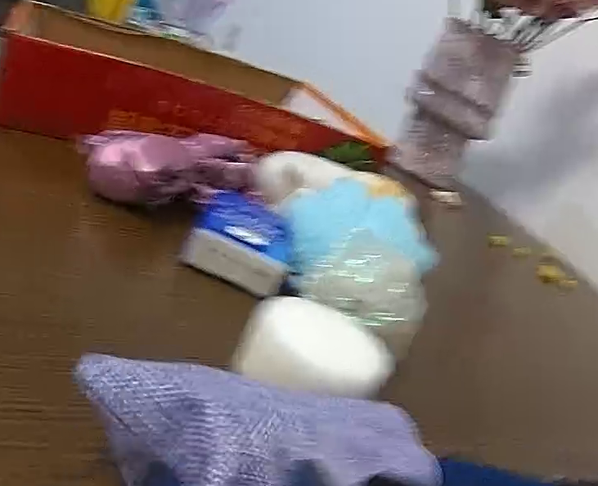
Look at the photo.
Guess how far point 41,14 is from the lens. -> 55.1 cm
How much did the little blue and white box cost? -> I can't tell its price from a photo.
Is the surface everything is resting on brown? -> Yes, dark brown.
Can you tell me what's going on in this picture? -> A blurry, tilted view shows a dark brown wooden surface holding a jumble of items, including a shiny pink wrapped bundle, a small blue and white box, a white rounded object and some purple fabric, with an open red box behind them.
